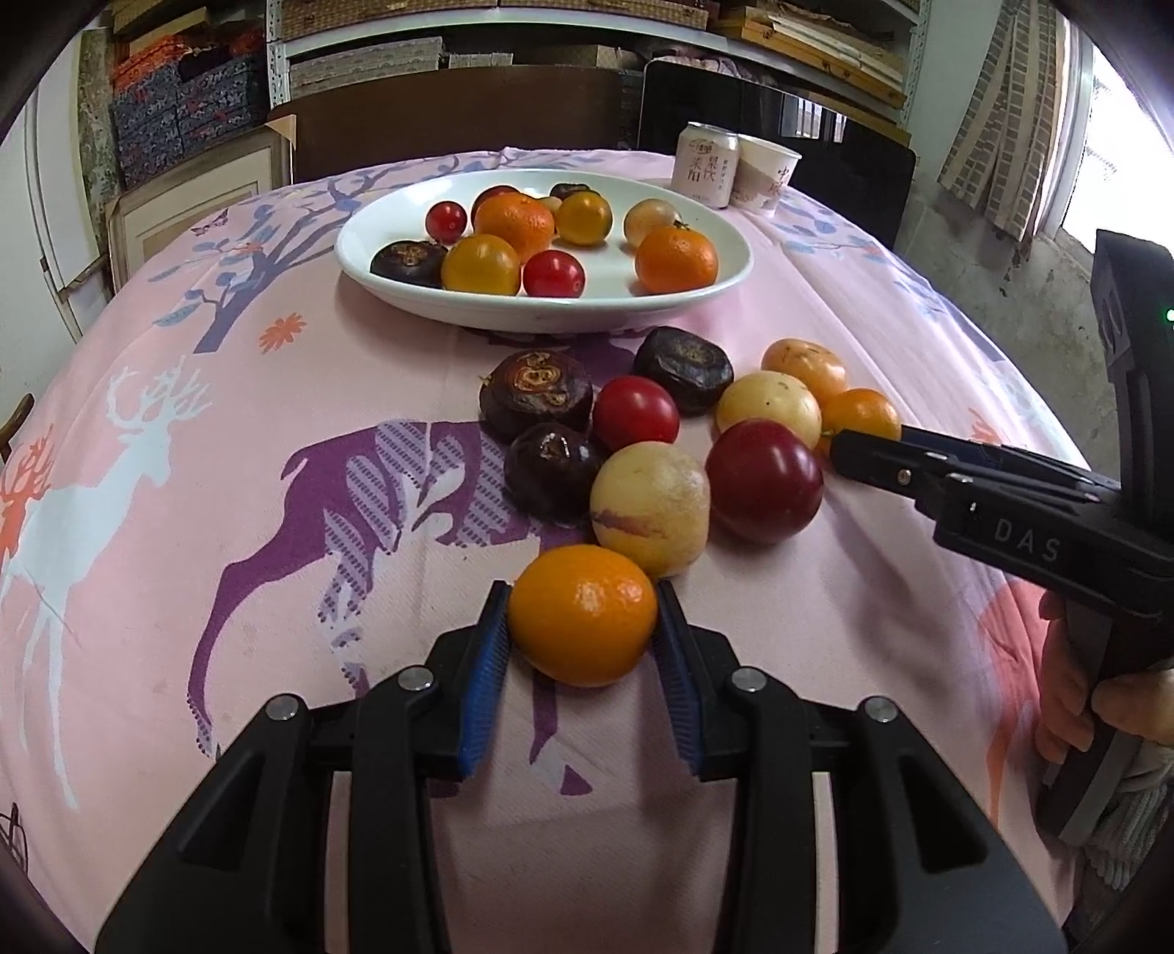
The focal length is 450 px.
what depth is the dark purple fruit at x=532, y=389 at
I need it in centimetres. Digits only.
16

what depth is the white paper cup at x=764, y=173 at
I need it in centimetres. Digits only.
35

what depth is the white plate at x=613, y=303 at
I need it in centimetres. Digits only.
17

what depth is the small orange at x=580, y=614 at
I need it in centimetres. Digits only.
10

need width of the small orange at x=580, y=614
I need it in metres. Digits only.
0.03

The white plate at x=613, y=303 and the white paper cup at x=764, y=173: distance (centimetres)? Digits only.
36

